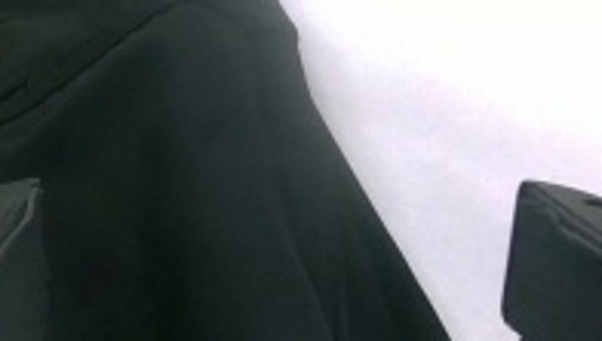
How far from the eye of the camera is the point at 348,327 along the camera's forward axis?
0.544 feet

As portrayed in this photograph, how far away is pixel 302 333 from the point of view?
162 millimetres

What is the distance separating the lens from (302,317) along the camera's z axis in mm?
163

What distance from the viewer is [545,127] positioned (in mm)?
182

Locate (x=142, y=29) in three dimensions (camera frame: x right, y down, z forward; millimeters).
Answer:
(-49, -44, 203)

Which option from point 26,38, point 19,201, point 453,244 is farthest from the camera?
point 26,38

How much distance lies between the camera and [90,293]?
0.17 metres

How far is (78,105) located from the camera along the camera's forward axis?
194mm

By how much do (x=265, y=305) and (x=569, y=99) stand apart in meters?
0.10

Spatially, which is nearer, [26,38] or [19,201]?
[19,201]

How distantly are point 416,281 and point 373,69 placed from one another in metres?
0.07

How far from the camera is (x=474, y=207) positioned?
0.17 m

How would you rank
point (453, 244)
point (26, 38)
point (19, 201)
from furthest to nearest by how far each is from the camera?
point (26, 38) → point (453, 244) → point (19, 201)

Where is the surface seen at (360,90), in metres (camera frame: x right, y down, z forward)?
(0.016, -0.022, 0.187)

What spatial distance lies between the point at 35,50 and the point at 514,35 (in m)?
0.15

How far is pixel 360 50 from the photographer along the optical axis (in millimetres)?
196

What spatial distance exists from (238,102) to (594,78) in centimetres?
9.7

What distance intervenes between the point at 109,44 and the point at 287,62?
5.8 cm

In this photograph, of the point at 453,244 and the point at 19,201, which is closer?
the point at 19,201

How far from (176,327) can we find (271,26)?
0.09 metres

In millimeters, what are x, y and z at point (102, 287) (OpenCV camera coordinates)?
(-54, 32, 175)

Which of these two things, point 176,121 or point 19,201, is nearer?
point 19,201

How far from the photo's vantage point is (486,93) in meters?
0.19
